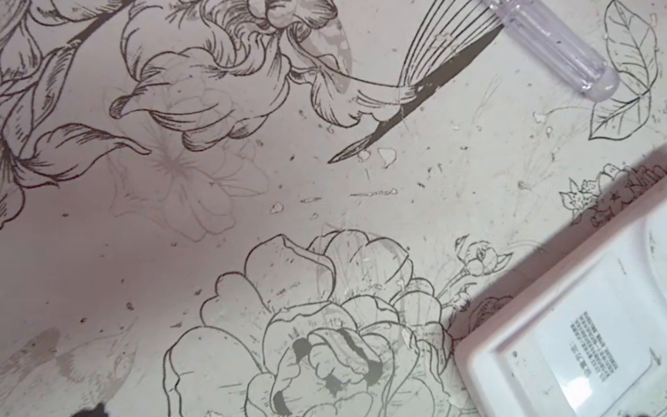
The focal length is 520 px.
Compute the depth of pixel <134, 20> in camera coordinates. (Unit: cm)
Estimated at 19.3 cm.

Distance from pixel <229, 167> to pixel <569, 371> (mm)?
Estimated: 147 mm.

